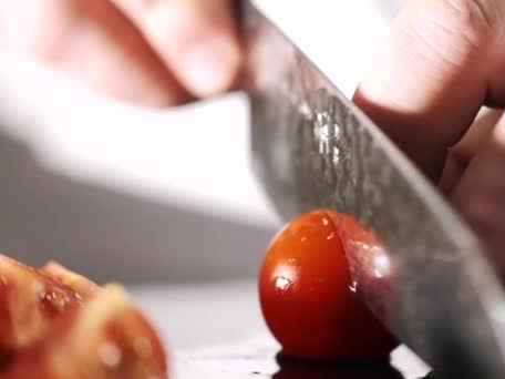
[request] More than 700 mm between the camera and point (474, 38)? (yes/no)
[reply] no
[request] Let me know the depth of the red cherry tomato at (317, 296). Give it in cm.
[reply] 26.5 cm
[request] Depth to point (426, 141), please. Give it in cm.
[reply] 27.4 cm
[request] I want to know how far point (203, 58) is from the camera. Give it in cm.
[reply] 30.5 cm
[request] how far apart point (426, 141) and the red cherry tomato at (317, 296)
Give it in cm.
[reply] 3.6 cm
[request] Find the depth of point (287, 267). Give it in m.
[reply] 0.268 m
